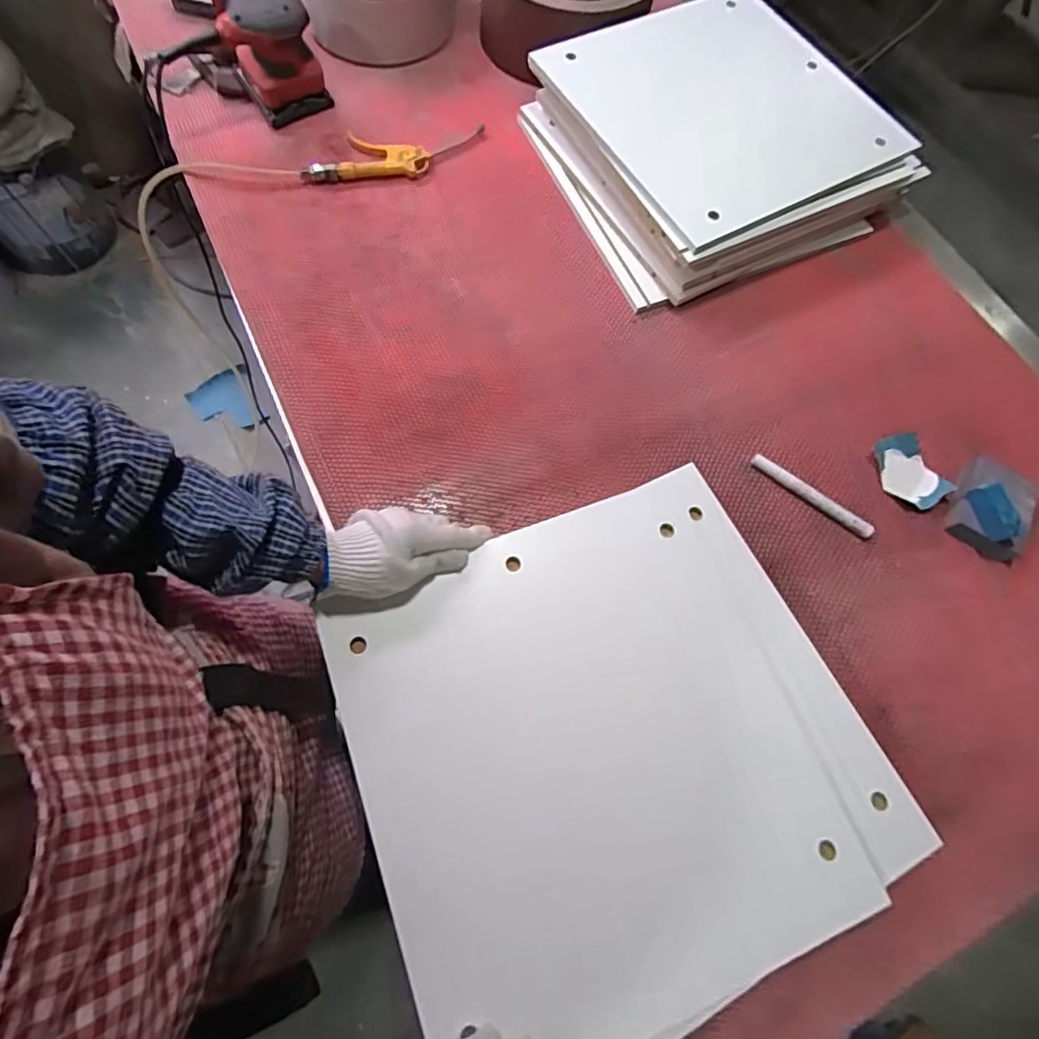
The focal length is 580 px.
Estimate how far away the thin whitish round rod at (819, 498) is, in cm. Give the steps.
Edges: (751, 457), (874, 537)
Real size: about 16.5 cm
Size in the image = sqrt((874 - 751)^2 + (537 - 457)^2) = 147 px
Depth = focal length * real size / size in the image = 580 * 16.5 / 147 = 65.1 cm
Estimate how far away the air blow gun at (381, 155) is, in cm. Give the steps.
Edges: (300, 174), (484, 129)
Real size: about 26.5 cm
Size in the image = sqrt((484 - 300)^2 + (174 - 129)^2) = 189 px
Depth = focal length * real size / size in the image = 580 * 26.5 / 189 = 81.3 cm
